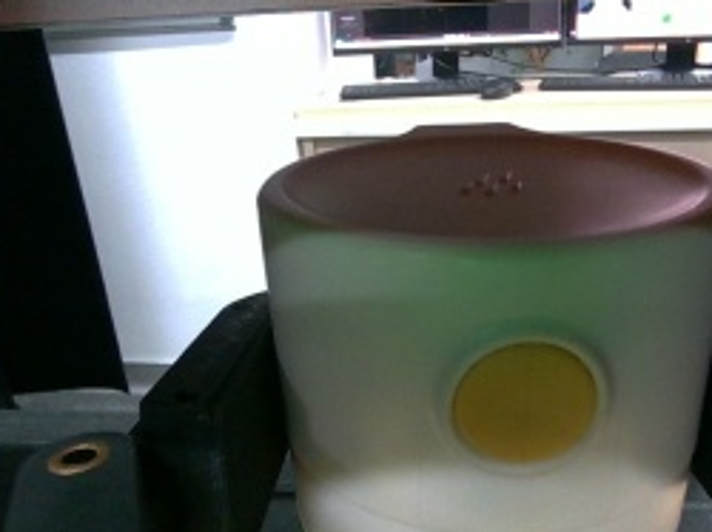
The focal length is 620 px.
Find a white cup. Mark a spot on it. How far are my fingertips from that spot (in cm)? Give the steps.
Where the fingertips would meet: at (474, 337), depth ≈ 11.2 cm
White cup: at (499, 388), depth ≈ 6.5 cm
Ahead = object depth - fingertip depth = 6.5 - 11.2 = -4.7 cm
Right of the fingertips ≈ -0.1 cm
Down from the fingertips ≈ 0.2 cm
Distance = sqrt(ahead^2 + right^2 + down^2) = sqrt((-4.7)^2 + (-0.1)^2 + 0.2^2) = 4.7 cm
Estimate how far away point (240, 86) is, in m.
1.343
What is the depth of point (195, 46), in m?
1.321
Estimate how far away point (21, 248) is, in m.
1.143
